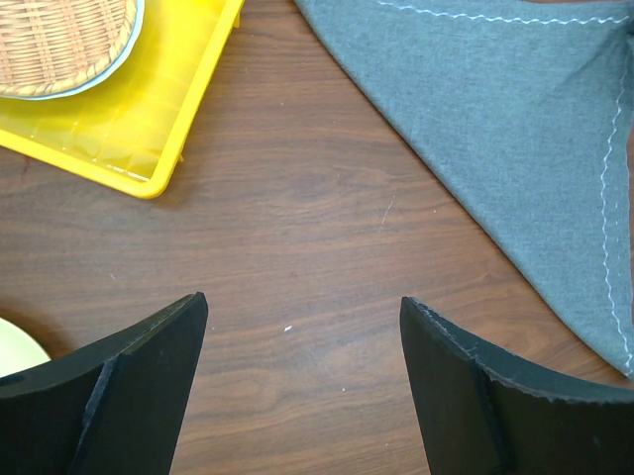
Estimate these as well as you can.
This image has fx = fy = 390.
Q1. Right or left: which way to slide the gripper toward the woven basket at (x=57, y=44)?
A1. Left

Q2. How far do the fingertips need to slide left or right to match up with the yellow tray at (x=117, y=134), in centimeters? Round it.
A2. Left 19 centimeters

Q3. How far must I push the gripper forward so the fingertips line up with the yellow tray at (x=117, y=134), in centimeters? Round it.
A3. 24 centimeters

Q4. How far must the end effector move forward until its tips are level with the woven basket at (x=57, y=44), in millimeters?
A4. 261 millimeters

